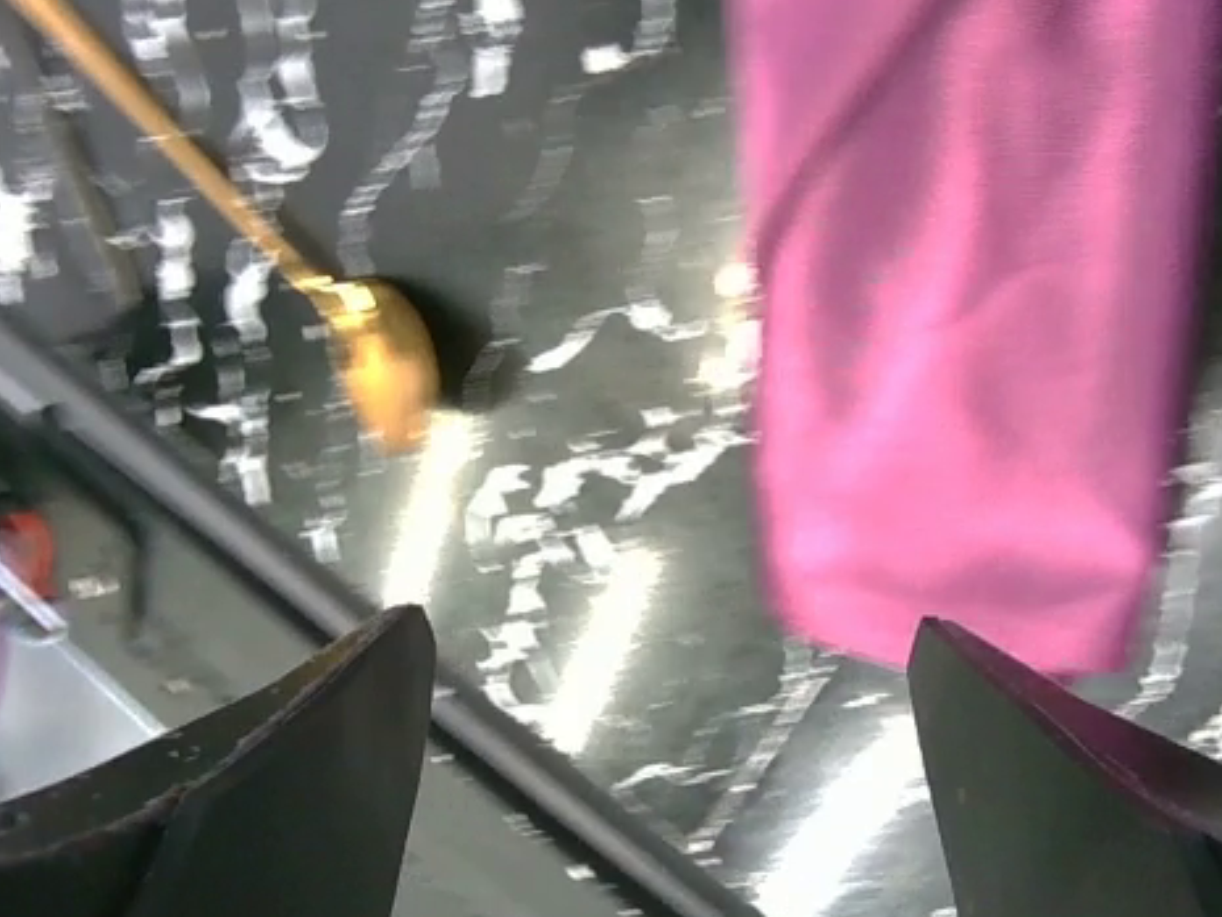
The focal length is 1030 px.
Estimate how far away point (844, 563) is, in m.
0.211
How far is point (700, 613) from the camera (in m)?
0.277
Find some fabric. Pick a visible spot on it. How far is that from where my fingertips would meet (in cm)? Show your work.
Where the fingertips would meet: pixel (660, 639), depth: about 14.9 cm
Fabric: pixel (981, 45), depth: about 16.9 cm
Ahead = object depth - fingertip depth = 16.9 - 14.9 = 2.0 cm
Right of the fingertips: about 5.3 cm
Down from the fingertips: about -9.5 cm
Distance = sqrt(ahead^2 + right^2 + down^2) = sqrt(2.0^2 + 5.3^2 + (-9.5)^2) = 11.1 cm
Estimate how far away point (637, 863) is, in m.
0.334
